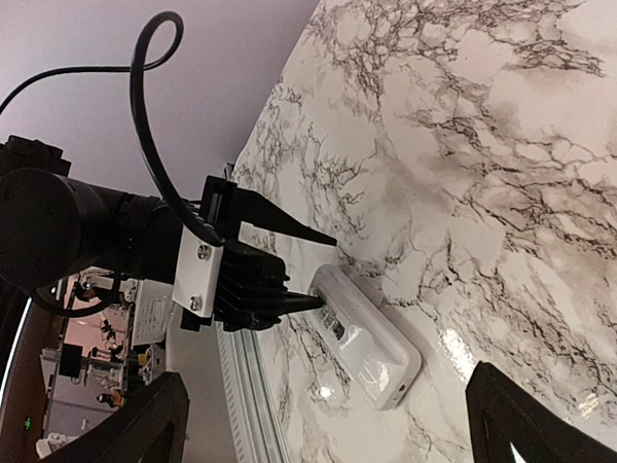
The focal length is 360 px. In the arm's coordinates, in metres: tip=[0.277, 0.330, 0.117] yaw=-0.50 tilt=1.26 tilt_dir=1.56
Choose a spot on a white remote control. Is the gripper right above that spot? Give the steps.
White remote control: at (373, 352)
Going straight down, the gripper lands at: (507, 379)
Error right in the picture ≈ -0.077 m
Error up in the picture ≈ 0.029 m
Picture right, in the arm's axes = (cos(yaw), sin(yaw)) = (cos(-0.50), sin(-0.50)) = (0.878, -0.479)
Picture up, in the arm's axes = (-sin(yaw), cos(yaw)) = (0.479, 0.878)
Move = error right · picture right + error up · picture up = -0.077 · (0.878, -0.479) + 0.029 · (0.479, 0.878) = (-0.054, 0.062) m
Goal = tip + move = (0.277, 0.330) + (-0.054, 0.062) = (0.223, 0.392) m
Length of the move = √((-0.054)² + 0.062²) = 0.082 m
Lined up (within 0.02 m)? 0.082 ≥ 0.02, so no
